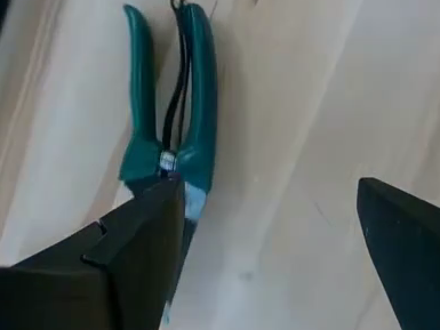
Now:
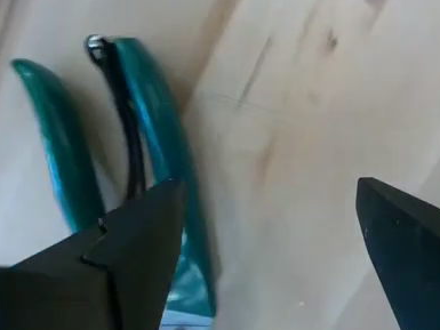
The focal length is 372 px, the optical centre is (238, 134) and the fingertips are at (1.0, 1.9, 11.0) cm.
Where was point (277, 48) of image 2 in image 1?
[221, 5]
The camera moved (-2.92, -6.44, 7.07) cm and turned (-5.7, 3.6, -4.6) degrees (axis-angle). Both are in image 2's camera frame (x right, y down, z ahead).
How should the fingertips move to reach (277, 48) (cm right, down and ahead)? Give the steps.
Match in image 1: (221, 5)
Lens distortion: small
Corrected for the turn = (221, 5) rotated by (5.7, -3.6, 4.6) degrees = (209, -41)
Disparity in y = -41 - 48 = -89 px
Pixels from centre = -41 - 134 = -175 px
Depth = (focal length * move down - pixels from centre * move ahead) / disparity = (372 * (-6.44) - (-175) * 7.07) / (-89) = (-2395.68 - (-1237.25)) / (-89) = -1158.43 / (-89) = 13.0 cm
Right of the camera = (x - centre x) * depth / focal length = (277 - 238) * 13.0 / 372 = 1.4 cm
Down from the camera = (y - centre y) * depth / focal length = (48 - 134) * 13.0 / 372 = -3.0 cm
From the fingertips = (right, down, depth) - fingertips = (1.4, -3.0, 13.0) - (1.0, 1.9, 11.0) = (0.4, -4.9, 2.0) cm
Between the fingers? no
